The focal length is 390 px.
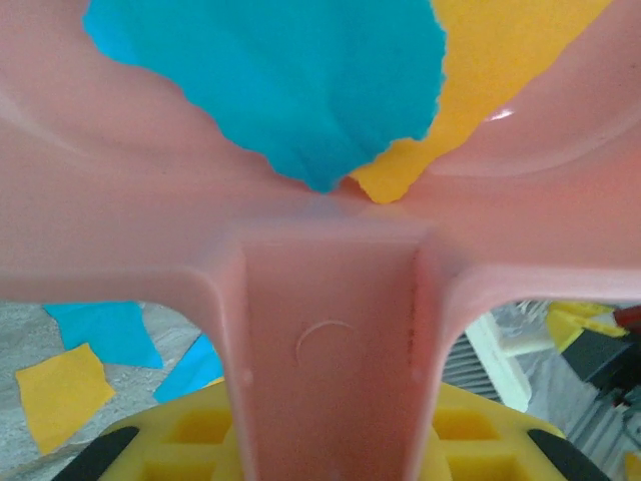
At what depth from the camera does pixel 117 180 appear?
62 mm

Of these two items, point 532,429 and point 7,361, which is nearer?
point 532,429

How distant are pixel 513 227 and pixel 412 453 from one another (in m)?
0.04

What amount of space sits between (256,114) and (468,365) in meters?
0.58

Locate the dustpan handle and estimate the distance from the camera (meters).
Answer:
(331, 351), 0.054 meters

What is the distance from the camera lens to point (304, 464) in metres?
0.06

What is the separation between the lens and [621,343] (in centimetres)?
34.9

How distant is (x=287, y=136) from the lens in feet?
0.21

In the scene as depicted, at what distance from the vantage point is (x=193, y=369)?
14.81 inches

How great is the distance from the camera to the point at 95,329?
1.130 ft

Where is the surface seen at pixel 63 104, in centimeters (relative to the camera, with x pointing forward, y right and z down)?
(6.8, -4.6, -2.4)

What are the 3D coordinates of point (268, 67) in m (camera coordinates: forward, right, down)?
(0.061, -0.009, -0.027)

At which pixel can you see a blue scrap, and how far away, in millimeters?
(280, 80), 62 millimeters

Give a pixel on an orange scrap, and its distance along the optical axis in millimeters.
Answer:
(491, 70), 57 millimeters

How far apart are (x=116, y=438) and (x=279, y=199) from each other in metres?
0.04

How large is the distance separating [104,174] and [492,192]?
0.204 ft

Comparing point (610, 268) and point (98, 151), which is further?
point (98, 151)

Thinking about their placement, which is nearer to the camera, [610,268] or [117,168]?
[610,268]

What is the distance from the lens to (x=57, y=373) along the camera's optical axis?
32.1 cm

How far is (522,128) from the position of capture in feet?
0.22
